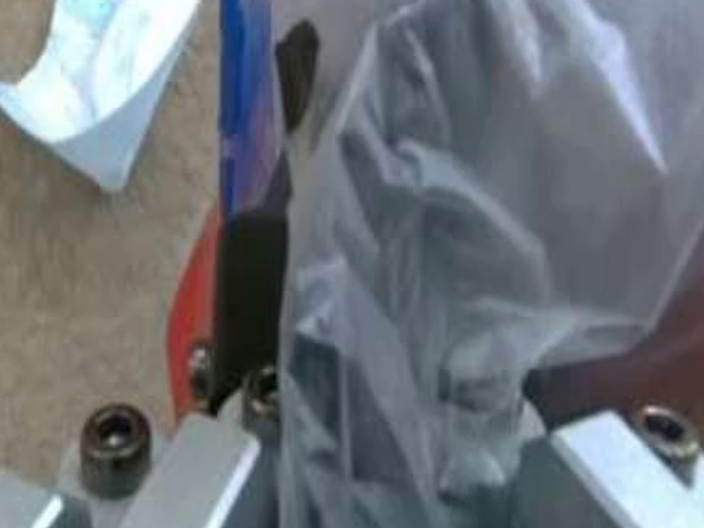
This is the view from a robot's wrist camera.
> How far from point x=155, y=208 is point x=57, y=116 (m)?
0.061 meters
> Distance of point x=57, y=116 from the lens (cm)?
38.5 centimeters
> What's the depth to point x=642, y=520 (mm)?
81 millimeters
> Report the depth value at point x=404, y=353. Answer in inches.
3.6 inches
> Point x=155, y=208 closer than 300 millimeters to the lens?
no
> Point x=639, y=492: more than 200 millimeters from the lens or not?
no
